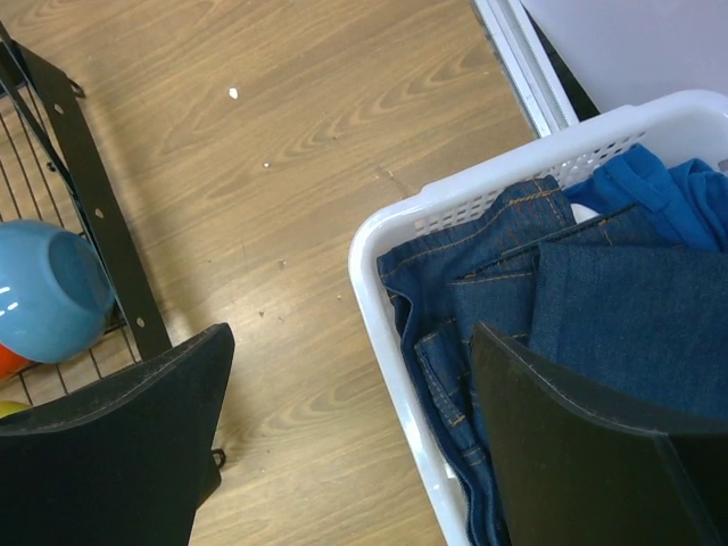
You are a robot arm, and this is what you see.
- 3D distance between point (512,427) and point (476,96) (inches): 13.6
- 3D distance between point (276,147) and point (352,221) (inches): 3.8
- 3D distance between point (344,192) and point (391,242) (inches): 4.4
